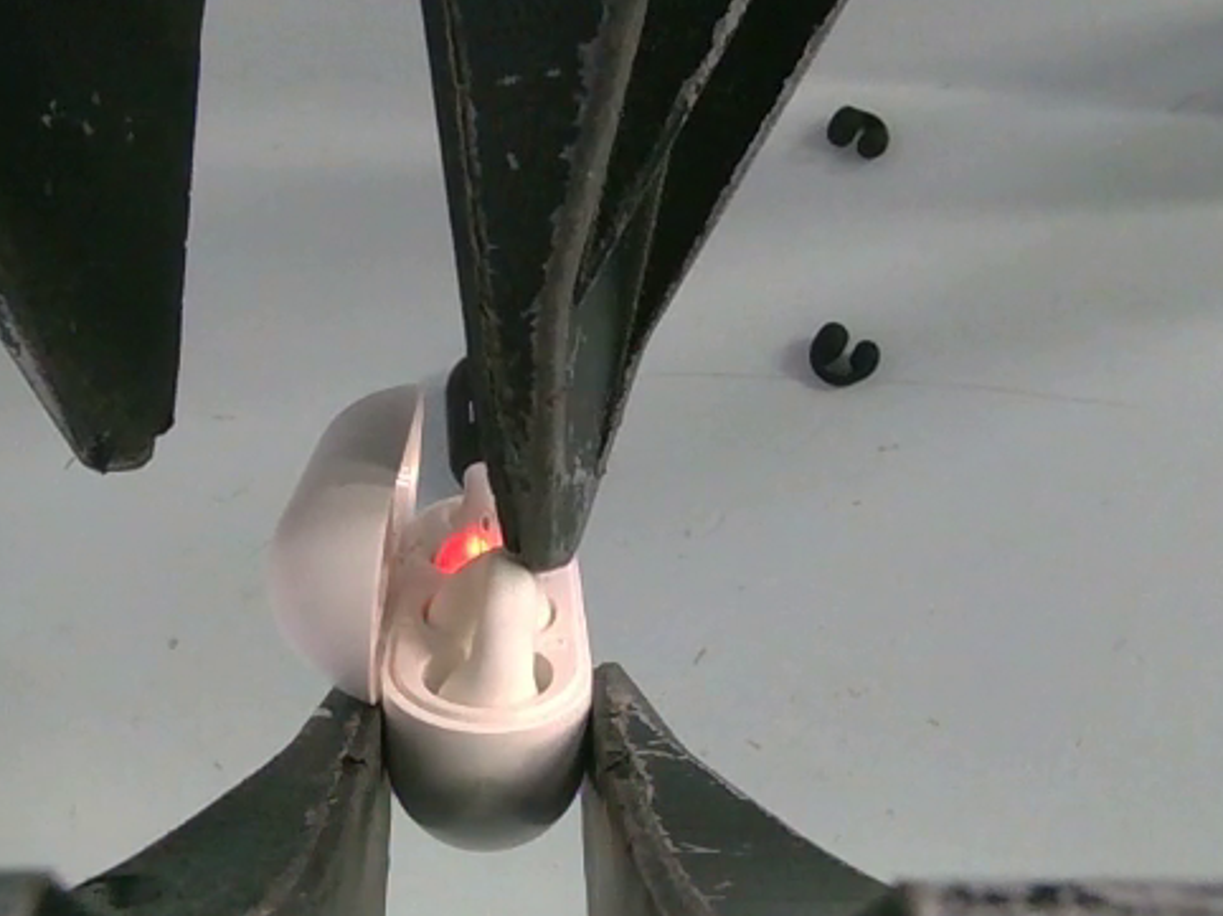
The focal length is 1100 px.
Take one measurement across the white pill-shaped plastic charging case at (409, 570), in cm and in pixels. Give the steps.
Real span ~ 5.6 cm
Opposite edges: (320, 439), (568, 801)
Apparent span = sqrt((568 - 320)**2 + (801 - 439)**2) = 439 px
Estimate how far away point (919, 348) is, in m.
0.433
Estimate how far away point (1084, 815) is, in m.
0.359
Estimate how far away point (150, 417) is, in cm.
15.0
